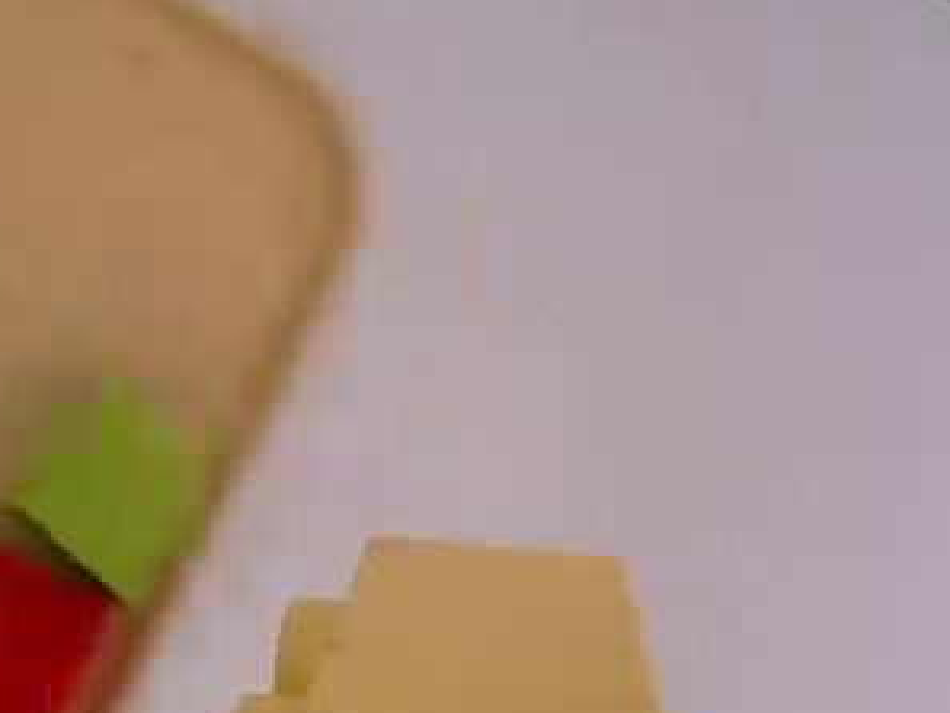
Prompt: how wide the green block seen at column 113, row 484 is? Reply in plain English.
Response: 3.3 cm

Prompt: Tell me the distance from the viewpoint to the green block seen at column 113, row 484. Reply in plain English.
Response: Approximately 22.7 cm.

